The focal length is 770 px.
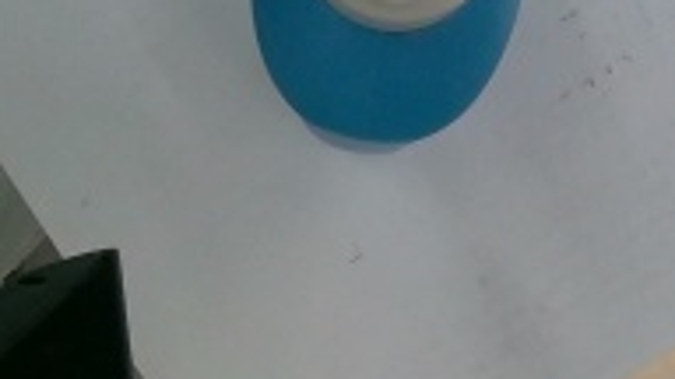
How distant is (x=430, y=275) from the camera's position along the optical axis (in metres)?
0.312

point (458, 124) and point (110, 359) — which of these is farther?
point (458, 124)

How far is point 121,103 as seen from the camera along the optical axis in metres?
0.310

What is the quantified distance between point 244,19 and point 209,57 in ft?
0.067

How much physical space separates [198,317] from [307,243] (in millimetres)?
54

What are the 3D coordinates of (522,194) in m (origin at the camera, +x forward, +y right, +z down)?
(0.309, 0.076, 0.002)

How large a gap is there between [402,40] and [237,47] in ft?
0.588

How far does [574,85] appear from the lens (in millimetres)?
305

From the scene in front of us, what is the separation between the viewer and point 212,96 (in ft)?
1.013

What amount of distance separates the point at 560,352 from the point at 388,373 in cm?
7.3

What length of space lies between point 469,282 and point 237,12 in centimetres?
14.2

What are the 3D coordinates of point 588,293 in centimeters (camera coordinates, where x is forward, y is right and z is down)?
(31.0, 10.5, 4.4)

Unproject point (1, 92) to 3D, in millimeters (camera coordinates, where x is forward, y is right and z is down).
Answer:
(311, -129, -37)

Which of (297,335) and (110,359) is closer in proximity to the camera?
(110,359)

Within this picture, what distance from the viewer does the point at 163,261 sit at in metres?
0.313

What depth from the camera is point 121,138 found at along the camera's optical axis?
31.1 centimetres

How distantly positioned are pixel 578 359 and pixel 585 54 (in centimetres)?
12.7

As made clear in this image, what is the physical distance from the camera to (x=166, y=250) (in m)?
0.313

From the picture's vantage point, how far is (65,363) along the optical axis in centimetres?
8.3

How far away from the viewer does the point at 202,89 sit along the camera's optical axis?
1.013 ft

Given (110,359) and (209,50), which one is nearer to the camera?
(110,359)
